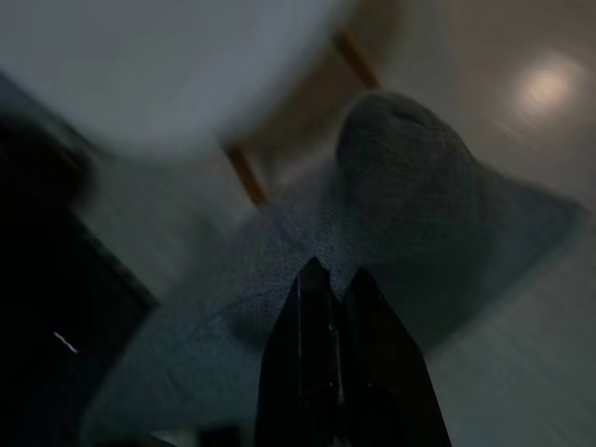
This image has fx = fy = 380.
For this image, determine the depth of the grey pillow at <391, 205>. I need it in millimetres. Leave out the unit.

93

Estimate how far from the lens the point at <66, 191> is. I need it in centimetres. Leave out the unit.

84.1

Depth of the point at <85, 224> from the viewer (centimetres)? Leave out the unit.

82.7

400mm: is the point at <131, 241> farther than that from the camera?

yes

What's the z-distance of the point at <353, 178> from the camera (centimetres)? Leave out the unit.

8.9

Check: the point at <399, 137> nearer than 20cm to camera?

yes

